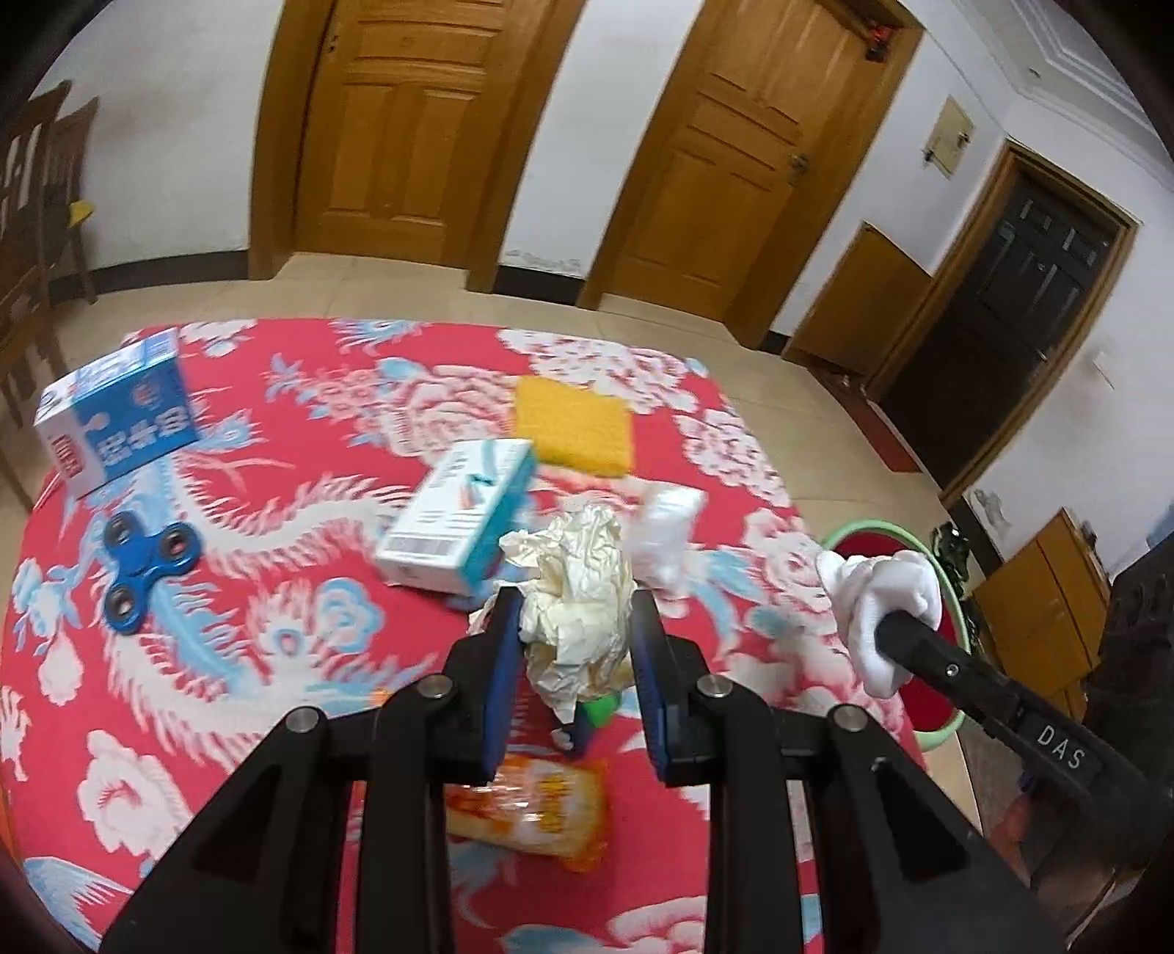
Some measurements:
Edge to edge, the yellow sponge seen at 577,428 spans 8.1 cm.
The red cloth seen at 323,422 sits 24.9 cm from the camera.
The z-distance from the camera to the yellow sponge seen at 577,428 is 29.3 cm.
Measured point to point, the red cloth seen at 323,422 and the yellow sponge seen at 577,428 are 16.5 cm apart.
